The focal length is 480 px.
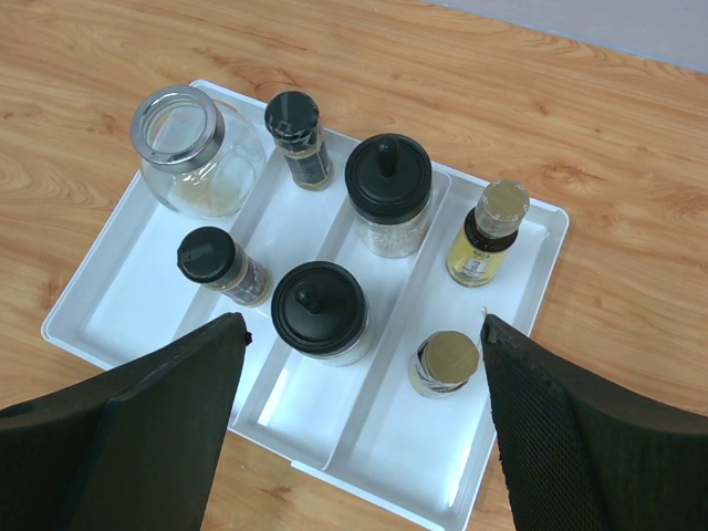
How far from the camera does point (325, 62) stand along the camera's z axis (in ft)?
1.629

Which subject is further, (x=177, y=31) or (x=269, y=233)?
(x=177, y=31)

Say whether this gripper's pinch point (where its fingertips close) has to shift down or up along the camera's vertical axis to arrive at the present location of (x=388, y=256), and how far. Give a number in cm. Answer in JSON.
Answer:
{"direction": "up", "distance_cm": 2.7}

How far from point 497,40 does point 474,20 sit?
3.4 centimetres

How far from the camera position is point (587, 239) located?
419 millimetres

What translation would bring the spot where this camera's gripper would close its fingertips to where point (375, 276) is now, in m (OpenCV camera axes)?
(0.018, -0.009, 0.279)

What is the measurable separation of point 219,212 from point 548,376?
38.3cm

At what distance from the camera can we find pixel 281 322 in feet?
1.038

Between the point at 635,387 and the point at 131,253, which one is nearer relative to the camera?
the point at 635,387

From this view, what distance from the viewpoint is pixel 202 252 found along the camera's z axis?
0.337 metres

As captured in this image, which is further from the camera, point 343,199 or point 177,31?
point 177,31

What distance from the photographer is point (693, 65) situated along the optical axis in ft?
1.471

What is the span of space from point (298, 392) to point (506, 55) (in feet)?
1.270

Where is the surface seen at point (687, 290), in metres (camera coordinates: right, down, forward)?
(0.291, 0.022, 0.398)

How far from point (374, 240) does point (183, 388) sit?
0.965ft

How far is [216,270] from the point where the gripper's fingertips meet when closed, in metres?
0.207

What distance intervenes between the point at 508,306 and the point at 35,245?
0.452 m

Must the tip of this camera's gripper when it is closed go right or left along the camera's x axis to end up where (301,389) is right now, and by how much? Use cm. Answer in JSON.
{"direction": "left", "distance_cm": 4.6}

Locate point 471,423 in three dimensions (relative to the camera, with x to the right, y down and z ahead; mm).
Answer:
(97, 130, 388)

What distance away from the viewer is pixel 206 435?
0.395 feet

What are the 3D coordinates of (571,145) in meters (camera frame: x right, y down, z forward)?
(0.209, -0.115, 0.444)

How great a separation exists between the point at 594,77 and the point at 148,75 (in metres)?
0.463

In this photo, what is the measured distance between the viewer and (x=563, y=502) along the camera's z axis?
0.254 ft

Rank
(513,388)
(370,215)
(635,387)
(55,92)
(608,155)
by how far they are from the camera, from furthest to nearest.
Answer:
(55,92) > (608,155) > (635,387) > (370,215) > (513,388)

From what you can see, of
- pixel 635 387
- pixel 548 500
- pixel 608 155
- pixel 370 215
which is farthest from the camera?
pixel 608 155

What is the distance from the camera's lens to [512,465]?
0.110 metres

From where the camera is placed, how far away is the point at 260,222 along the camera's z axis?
453 mm
